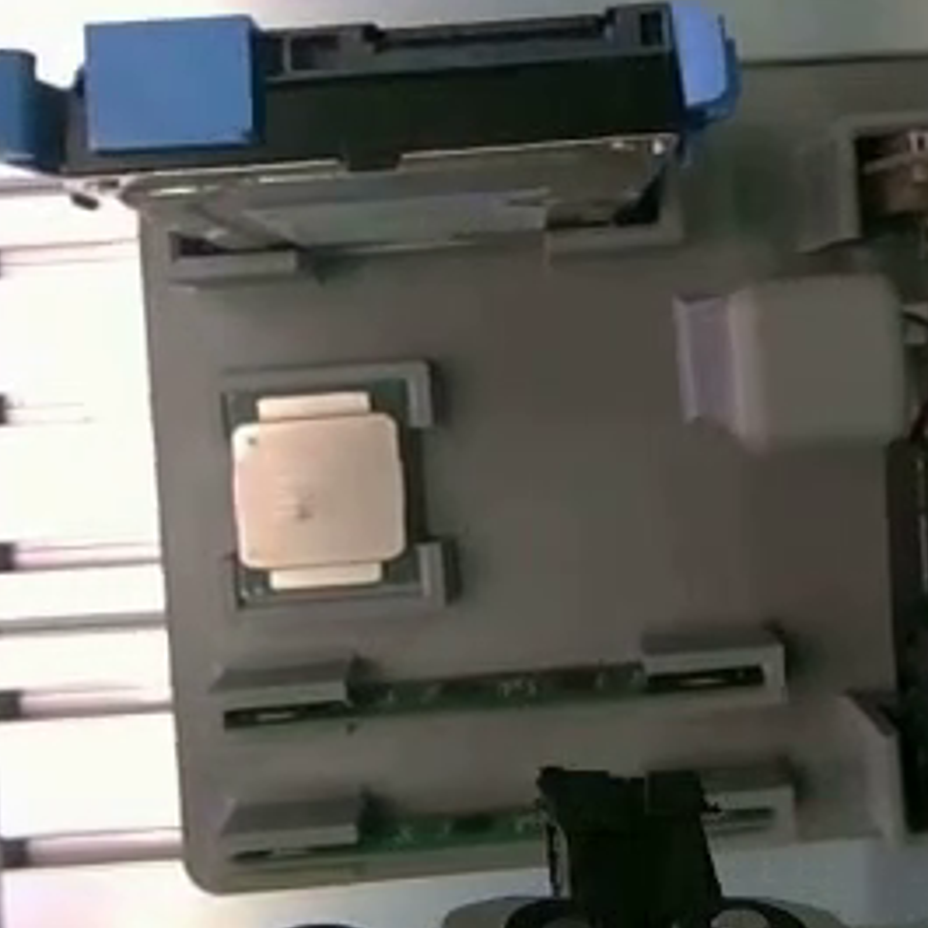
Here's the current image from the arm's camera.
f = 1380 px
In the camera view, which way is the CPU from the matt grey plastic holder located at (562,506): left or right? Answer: Left
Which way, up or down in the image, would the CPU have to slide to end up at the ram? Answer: Down
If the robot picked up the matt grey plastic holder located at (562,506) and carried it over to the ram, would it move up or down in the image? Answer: Down
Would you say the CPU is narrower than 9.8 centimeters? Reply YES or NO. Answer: YES
